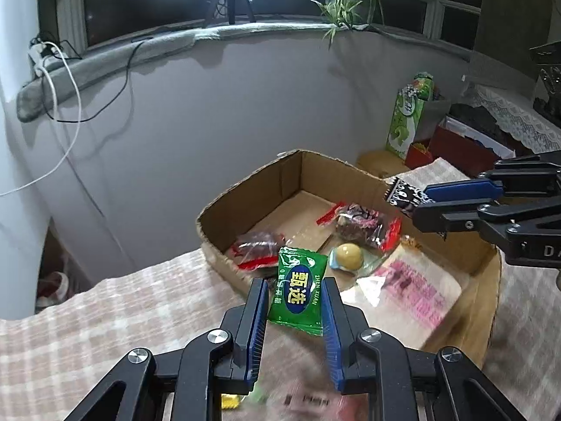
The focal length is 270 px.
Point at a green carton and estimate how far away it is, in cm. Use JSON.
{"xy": [407, 120], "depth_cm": 81.1}
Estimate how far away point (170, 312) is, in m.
0.22
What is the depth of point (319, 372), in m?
0.19
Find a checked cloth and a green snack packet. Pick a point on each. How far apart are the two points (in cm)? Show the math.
Checked cloth: at (83, 336), depth ≈ 18.1 cm
Green snack packet: at (298, 291), depth ≈ 11.3 cm
Difference across the image ≈ 22.7 cm
Depth difference = 18.1 − 11.3 = 6.8 cm
Straight-line distance = √(difference across the image² + depth difference²) = √(22.7² + 6.8²) = 23.7 cm
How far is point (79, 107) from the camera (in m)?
0.38
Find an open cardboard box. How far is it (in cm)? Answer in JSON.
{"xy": [256, 185], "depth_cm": 27.7}
